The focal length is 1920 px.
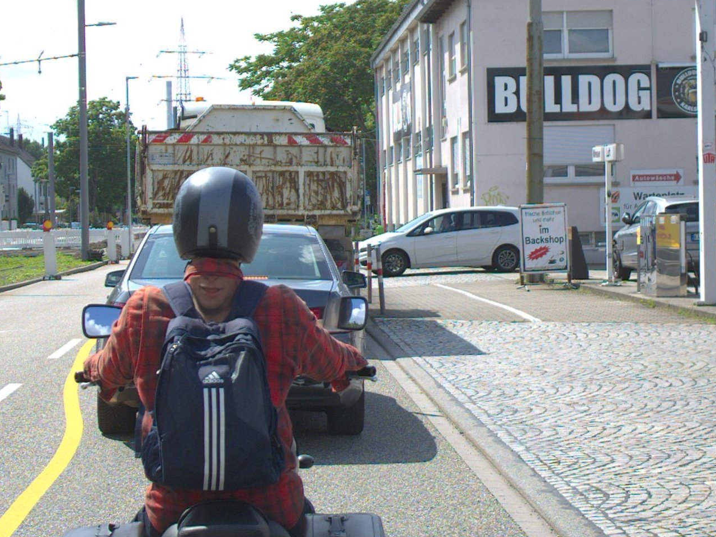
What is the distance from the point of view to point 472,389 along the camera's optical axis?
16.6m

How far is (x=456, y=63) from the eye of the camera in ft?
195

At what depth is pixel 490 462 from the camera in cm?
1212

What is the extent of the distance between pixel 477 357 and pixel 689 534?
10871 millimetres

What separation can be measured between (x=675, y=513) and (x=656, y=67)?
135 ft

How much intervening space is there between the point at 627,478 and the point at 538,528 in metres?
1.47

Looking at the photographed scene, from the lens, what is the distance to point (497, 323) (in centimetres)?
2507

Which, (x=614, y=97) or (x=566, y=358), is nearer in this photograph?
(x=566, y=358)

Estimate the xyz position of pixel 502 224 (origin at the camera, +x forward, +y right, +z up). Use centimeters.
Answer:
(4678, 352, 107)

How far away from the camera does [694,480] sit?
424 inches

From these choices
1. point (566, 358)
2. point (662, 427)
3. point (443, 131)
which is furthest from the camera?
point (443, 131)

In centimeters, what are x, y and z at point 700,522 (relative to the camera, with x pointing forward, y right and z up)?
(943, 167, -123)

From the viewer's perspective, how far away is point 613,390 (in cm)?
1609

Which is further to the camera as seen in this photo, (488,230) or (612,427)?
(488,230)

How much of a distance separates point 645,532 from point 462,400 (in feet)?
21.2

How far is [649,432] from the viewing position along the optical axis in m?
13.1

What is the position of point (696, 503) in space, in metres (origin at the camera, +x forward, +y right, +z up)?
(10.03, 1.75, -1.21)

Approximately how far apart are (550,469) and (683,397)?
13.1 feet

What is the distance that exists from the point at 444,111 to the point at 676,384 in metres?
47.7

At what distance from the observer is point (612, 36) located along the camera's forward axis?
49866 millimetres

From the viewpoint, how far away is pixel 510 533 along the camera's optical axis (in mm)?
9373

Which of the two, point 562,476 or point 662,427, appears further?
point 662,427

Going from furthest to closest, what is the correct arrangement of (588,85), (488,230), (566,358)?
(588,85) > (488,230) > (566,358)
